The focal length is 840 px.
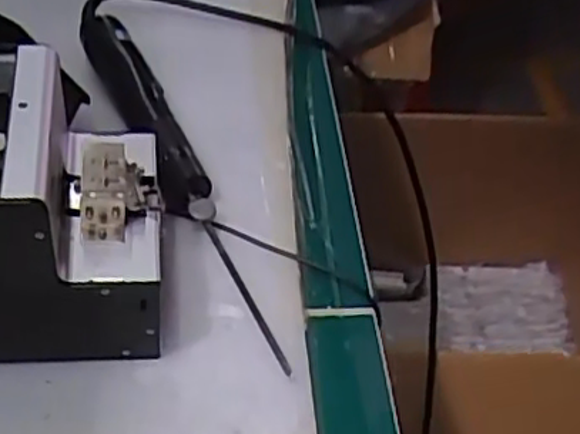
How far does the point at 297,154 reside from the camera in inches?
25.32

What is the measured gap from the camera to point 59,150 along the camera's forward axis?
49.0 centimetres

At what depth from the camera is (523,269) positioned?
1375 millimetres

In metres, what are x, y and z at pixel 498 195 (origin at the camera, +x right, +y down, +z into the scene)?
(0.311, -0.029, 1.331)

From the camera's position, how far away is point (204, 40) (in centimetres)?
75.6

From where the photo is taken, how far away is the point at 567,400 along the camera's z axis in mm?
871

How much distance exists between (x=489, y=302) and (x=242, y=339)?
2.810 feet

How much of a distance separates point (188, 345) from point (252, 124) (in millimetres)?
393

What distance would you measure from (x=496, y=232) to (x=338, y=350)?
892mm

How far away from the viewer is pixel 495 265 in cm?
138.9

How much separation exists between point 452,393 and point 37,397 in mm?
506

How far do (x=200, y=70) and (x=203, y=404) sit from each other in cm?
40.2

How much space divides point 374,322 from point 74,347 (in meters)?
0.194

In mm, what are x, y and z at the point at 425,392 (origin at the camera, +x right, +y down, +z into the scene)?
(138, 180, 868)

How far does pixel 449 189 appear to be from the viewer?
1.296 meters

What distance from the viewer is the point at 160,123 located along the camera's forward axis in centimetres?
58.9

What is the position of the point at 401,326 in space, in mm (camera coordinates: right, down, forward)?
(162, 162, 1252)

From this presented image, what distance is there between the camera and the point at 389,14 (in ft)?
4.097
